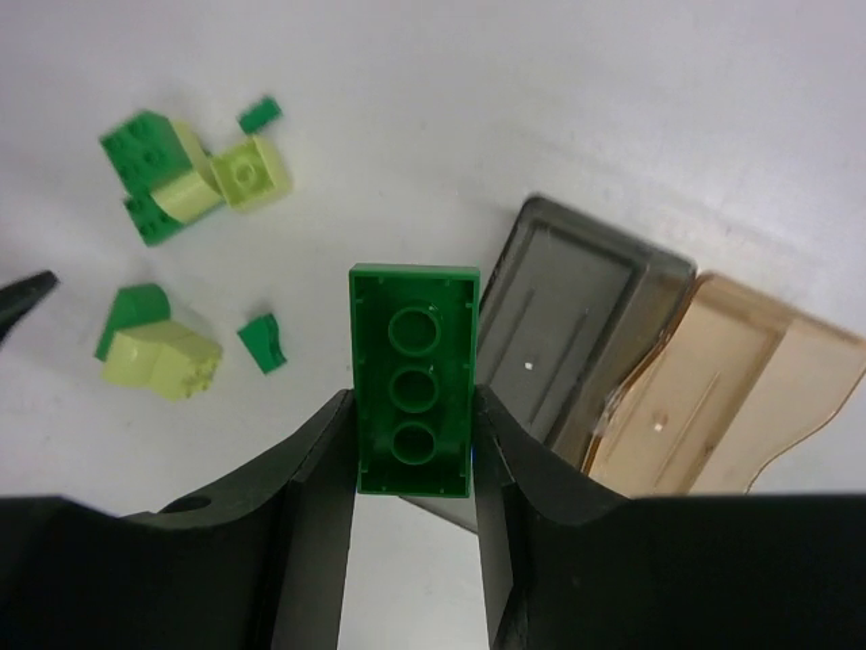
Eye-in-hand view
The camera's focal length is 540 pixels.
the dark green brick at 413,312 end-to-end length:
6.1 cm.
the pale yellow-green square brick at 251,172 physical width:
3.8 cm.
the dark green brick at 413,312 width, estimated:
3.0 cm.
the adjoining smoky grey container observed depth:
29.8 cm.
